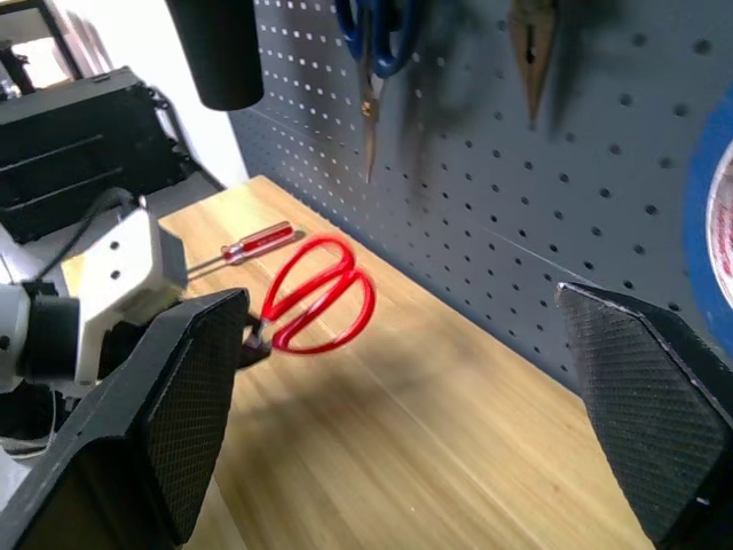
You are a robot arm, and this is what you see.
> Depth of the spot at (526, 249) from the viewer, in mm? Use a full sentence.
The range from the camera to the spot at (526, 249) is 333 mm.
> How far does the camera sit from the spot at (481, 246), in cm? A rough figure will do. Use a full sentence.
Relative to the camera, the spot at (481, 246) sits at a depth of 37 cm.
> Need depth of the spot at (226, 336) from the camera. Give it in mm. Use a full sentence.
Relative to the camera, the spot at (226, 336) sits at a depth of 89 mm.
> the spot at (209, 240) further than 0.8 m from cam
no
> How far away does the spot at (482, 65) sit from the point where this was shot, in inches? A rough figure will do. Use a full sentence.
From where the picture was taken, the spot at (482, 65) is about 11 in away.
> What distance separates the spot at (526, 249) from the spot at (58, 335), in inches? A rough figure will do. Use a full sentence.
Measured in 3D, the distance from the spot at (526, 249) to the spot at (58, 335) is 12 in.
